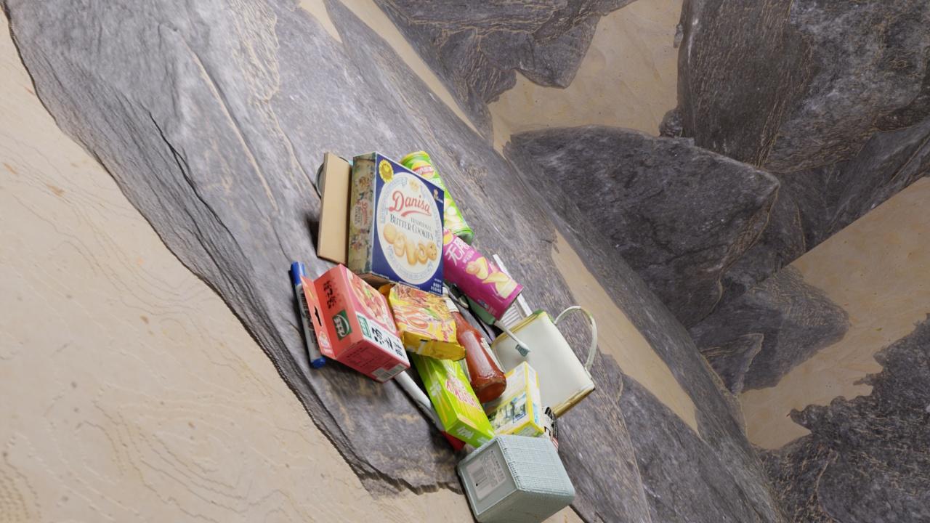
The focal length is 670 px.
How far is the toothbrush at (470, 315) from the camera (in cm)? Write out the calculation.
Opposite edges: (444, 282), (493, 339)
Physical size across the view ≈ 12.5 cm
Size in pixels = √((493 − 444)² + (339 − 282)²) = 75 px
Depth = focal length × physical size / size in pixels = 670 × 12.5 / 75 = 111.7 cm
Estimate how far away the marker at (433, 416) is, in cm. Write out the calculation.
Opposite edges: (399, 373), (462, 448)
Physical size across the view ≈ 12.3 cm
Size in pixels = √((462 − 399)² + (448 − 373)²) = 98 px
Depth = focal length × physical size / size in pixels = 670 × 12.3 / 98 = 84.1 cm
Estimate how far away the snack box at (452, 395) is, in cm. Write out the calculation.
Opposite edges: (433, 358), (478, 448)
Physical size across the view ≈ 13.0 cm
Size in pixels = √((478 − 433)² + (448 − 358)²) = 101 px
Depth = focal length × physical size / size in pixels = 670 × 13.0 / 101 = 86.2 cm
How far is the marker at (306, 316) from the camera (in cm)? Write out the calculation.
Opposite edges: (294, 262), (319, 368)
Physical size across the view ≈ 12.3 cm
Size in pixels = √((319 − 294)² + (368 − 262)²) = 109 px
Depth = focal length × physical size / size in pixels = 670 × 12.3 / 109 = 75.6 cm
